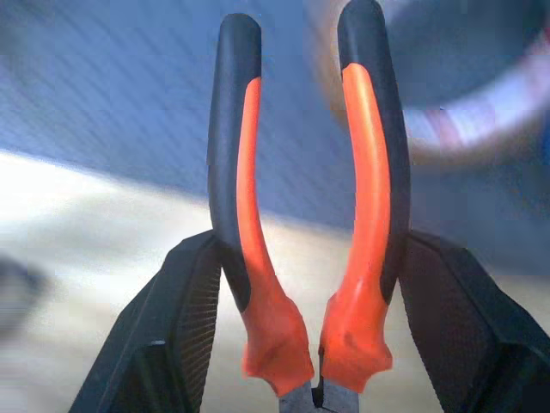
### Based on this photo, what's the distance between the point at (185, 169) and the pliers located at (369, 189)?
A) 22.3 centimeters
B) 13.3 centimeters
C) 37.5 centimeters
A) 22.3 centimeters

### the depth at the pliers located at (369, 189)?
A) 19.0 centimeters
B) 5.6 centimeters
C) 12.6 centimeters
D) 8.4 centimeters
D) 8.4 centimeters

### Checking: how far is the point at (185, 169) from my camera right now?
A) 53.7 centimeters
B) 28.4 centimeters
B) 28.4 centimeters

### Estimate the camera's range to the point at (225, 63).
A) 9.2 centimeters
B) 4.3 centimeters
A) 9.2 centimeters

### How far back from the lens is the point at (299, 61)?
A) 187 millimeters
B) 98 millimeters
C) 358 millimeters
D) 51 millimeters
A) 187 millimeters

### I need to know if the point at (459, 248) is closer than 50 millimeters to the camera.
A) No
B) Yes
A) No

